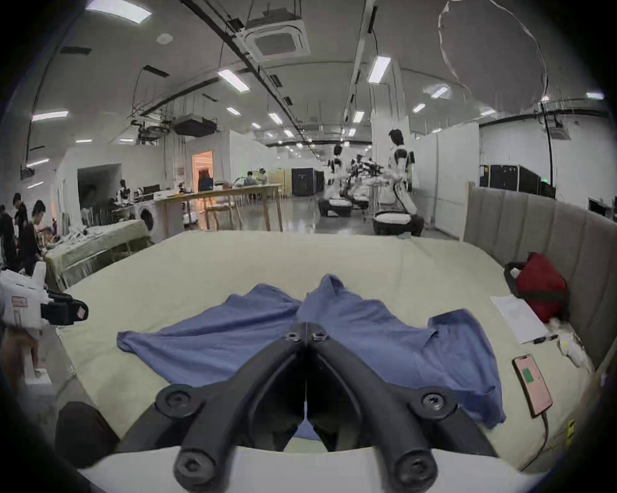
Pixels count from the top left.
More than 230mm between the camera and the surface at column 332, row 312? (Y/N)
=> Y
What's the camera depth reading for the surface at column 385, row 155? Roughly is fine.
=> approx. 4918mm
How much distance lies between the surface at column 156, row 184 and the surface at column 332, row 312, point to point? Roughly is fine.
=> approx. 8226mm
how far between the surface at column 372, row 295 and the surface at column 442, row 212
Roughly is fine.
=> approx. 2990mm
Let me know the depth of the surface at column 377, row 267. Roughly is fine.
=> approx. 648mm
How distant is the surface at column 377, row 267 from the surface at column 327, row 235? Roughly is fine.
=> approx. 462mm
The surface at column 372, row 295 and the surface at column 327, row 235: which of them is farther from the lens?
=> the surface at column 327, row 235
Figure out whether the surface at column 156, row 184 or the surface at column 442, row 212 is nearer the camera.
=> the surface at column 442, row 212
